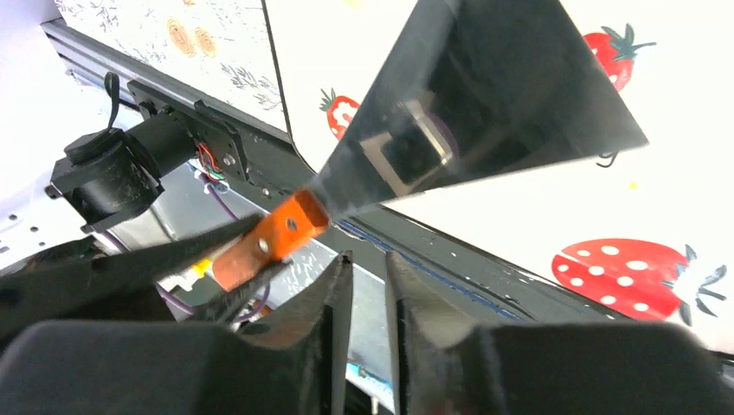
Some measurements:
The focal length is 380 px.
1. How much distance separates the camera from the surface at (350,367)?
68.4 cm
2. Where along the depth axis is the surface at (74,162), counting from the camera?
35.7 cm
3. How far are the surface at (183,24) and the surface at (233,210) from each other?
26.6 cm
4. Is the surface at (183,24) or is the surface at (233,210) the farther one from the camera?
the surface at (233,210)
